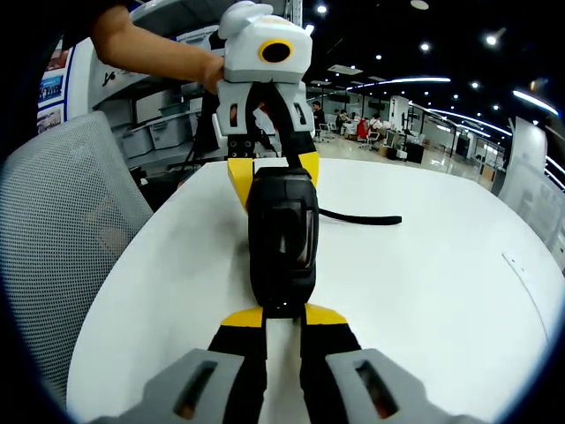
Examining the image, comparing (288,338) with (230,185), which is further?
(230,185)

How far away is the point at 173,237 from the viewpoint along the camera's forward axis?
0.195m

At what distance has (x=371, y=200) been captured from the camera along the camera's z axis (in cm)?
28.2

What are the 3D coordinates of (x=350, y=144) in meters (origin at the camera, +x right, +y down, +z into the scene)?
(1.703, -1.954, 4.486)

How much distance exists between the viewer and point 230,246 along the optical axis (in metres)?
0.187

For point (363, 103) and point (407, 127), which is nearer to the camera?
point (407, 127)

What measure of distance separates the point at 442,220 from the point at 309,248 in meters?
0.280

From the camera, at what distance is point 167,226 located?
213 mm

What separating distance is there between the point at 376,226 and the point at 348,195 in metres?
0.089

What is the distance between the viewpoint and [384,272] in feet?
0.510

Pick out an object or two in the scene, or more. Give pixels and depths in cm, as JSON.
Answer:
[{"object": "case", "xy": [282, 230], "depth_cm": 10.4}]

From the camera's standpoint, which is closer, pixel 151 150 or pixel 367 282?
pixel 367 282

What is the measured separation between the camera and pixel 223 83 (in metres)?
0.134

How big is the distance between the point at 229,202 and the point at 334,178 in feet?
0.689

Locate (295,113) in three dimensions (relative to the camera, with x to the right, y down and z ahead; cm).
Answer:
(0.8, -9.9, 15.7)

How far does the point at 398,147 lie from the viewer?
3.844 meters

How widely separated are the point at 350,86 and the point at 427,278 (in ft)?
21.840

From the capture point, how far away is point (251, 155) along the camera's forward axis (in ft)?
0.476
